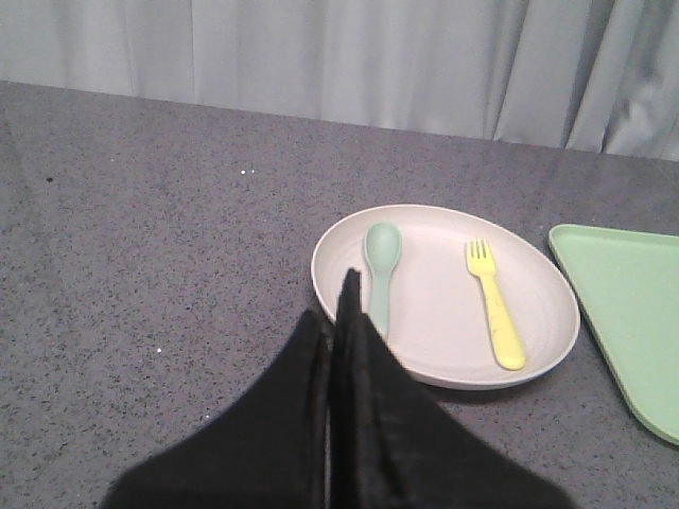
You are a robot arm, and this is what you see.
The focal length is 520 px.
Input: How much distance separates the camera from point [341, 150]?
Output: 0.692 meters
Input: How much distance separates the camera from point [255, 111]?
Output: 0.761 meters
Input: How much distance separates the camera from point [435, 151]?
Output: 0.720 meters
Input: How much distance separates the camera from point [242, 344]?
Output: 0.400 meters
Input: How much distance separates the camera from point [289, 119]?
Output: 0.754 meters
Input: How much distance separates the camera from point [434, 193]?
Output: 0.623 meters
